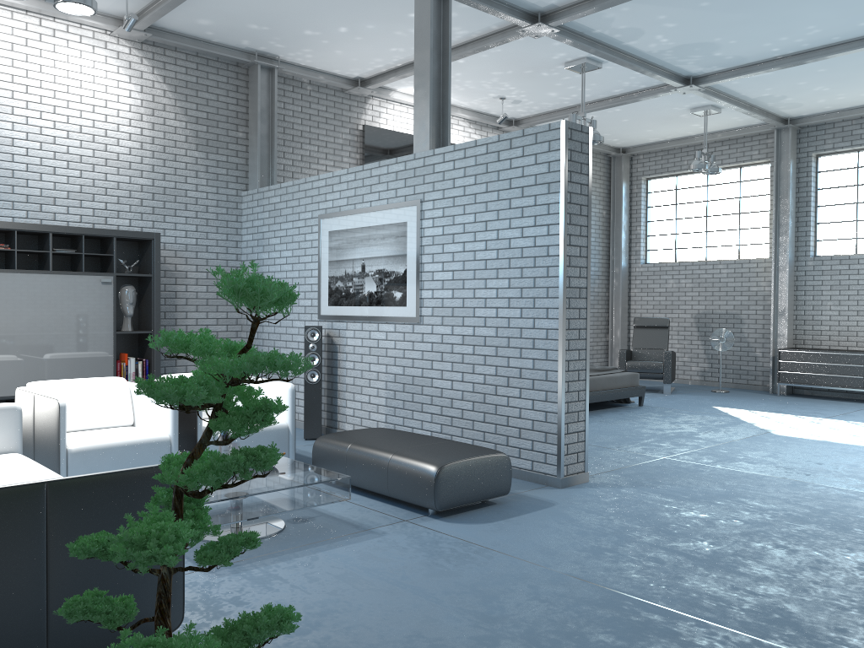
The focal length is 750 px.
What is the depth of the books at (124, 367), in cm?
709.0
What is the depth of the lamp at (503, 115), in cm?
993.5
